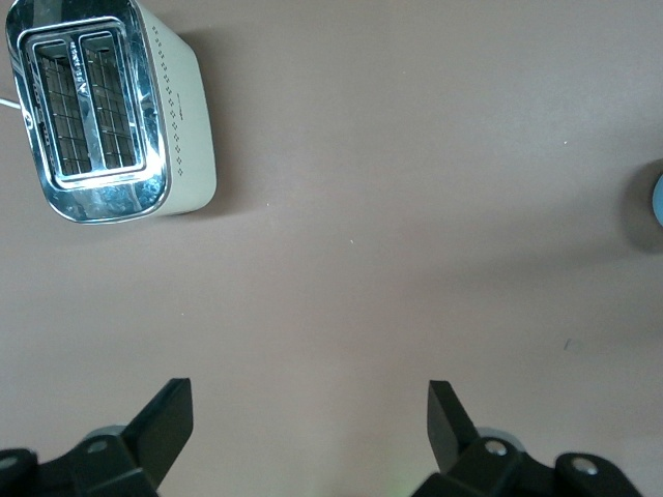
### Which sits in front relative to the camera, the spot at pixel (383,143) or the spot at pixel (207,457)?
The closer one is the spot at pixel (383,143).

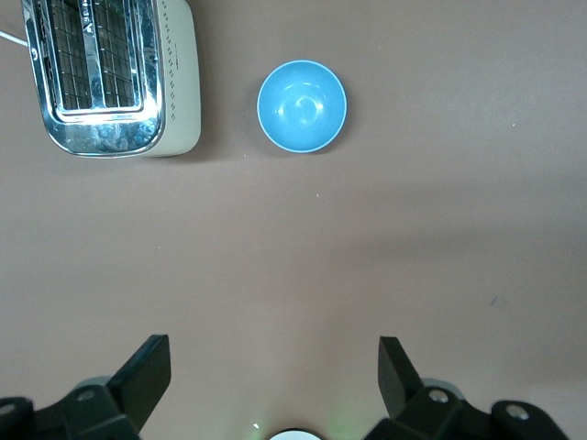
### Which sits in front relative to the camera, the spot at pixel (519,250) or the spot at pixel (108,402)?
The closer one is the spot at pixel (108,402).

